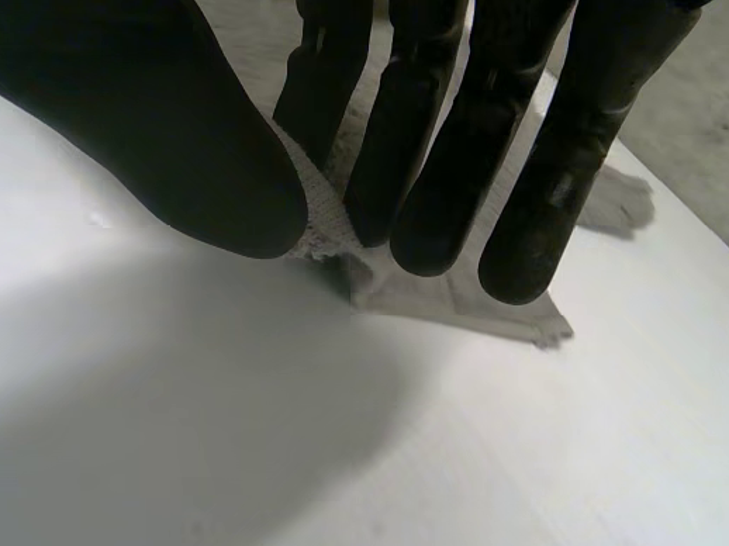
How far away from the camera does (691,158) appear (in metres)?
0.607

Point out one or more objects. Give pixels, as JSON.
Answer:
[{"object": "crumpled grey terry towel", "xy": [505, 314]}]

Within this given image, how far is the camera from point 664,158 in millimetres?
621

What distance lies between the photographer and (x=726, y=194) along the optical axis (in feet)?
1.952

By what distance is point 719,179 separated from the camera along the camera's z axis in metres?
0.596

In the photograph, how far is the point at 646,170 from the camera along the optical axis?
2.038 feet

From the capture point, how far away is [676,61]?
597mm

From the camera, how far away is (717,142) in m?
0.591
